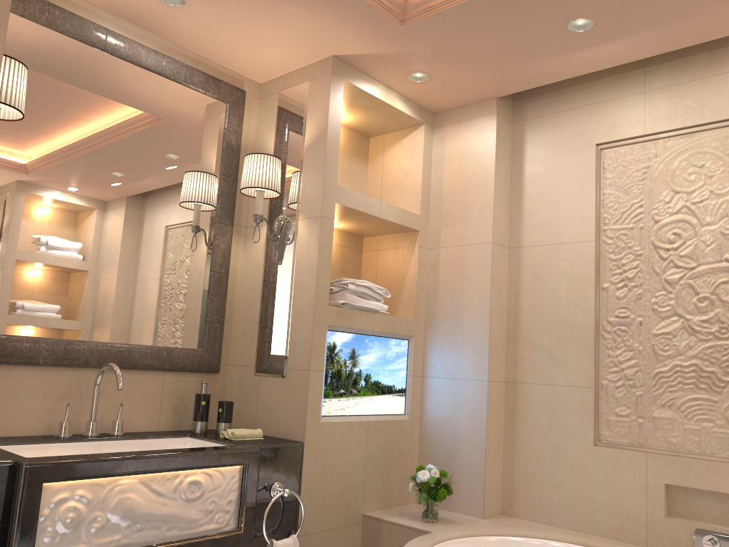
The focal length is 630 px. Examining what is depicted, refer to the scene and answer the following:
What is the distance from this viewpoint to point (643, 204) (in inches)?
106

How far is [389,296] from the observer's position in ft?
9.83

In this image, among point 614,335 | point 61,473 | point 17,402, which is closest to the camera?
point 61,473

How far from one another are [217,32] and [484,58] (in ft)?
3.70

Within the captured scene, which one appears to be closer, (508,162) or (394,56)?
(394,56)

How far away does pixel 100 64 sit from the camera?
245 centimetres

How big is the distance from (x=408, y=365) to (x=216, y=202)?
3.89 feet

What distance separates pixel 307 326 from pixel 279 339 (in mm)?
175

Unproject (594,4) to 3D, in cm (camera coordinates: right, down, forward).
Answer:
(83, -96, 226)

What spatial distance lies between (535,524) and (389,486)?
0.66 metres

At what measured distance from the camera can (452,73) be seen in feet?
9.36

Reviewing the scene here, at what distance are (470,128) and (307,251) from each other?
1.10m

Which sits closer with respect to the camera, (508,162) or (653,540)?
(653,540)

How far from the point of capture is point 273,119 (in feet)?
9.73

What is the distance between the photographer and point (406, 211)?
3.08 m

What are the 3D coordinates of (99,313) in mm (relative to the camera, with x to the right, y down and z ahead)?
(-1007, 153, 2398)

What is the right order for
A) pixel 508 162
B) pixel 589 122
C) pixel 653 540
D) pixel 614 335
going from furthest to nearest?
pixel 508 162 → pixel 589 122 → pixel 614 335 → pixel 653 540

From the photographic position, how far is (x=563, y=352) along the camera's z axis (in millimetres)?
2802

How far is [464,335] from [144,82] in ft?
5.86

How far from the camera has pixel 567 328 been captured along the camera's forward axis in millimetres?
2807

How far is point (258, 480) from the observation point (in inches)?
89.1

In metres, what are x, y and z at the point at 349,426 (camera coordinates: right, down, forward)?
(-0.06, 0.66, 2.71)
